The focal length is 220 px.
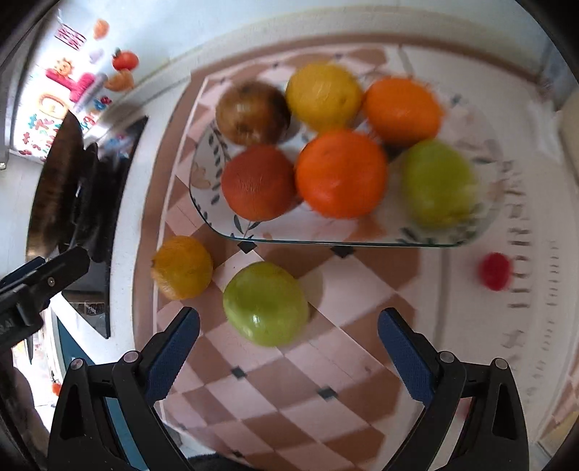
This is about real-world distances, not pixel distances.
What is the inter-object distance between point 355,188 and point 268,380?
0.556ft

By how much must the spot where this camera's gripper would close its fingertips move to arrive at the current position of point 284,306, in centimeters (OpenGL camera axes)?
(-0.3, 0.0, -0.5)

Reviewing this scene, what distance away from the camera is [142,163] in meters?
0.280

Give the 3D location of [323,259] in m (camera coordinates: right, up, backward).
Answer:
(0.028, -0.010, -0.174)

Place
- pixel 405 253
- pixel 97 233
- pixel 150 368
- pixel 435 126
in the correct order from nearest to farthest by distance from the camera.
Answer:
pixel 150 368 < pixel 435 126 < pixel 405 253 < pixel 97 233

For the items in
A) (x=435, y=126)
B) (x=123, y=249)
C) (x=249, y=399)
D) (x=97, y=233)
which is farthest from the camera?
(x=97, y=233)

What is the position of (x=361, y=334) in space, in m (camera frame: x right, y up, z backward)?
(0.056, -0.067, -0.156)

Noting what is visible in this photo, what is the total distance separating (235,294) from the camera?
5.50 inches

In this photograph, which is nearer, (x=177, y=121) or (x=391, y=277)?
(x=391, y=277)

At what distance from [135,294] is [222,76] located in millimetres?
334

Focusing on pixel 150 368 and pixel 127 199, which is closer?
pixel 150 368

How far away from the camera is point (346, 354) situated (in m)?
0.157

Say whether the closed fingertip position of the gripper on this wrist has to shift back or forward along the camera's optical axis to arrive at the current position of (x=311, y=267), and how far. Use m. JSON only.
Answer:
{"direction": "forward", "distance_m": 0.047}

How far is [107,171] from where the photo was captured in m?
0.318

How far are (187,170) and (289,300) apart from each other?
0.200 metres

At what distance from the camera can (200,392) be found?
0.193 metres

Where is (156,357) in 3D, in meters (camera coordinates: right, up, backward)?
(-0.050, -0.042, -0.067)

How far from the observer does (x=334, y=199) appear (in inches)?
5.11

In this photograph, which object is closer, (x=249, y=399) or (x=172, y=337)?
(x=172, y=337)

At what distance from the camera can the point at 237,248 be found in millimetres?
200

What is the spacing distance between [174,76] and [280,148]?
0.310 metres

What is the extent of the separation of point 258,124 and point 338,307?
5.97 inches

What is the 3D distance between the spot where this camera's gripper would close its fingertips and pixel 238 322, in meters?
0.037

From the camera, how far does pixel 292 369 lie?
0.169 metres

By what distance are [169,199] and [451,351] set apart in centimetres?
32.8

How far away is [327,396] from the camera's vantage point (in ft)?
0.510

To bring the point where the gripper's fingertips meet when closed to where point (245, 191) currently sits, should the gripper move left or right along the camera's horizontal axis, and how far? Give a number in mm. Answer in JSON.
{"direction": "left", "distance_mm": 29}
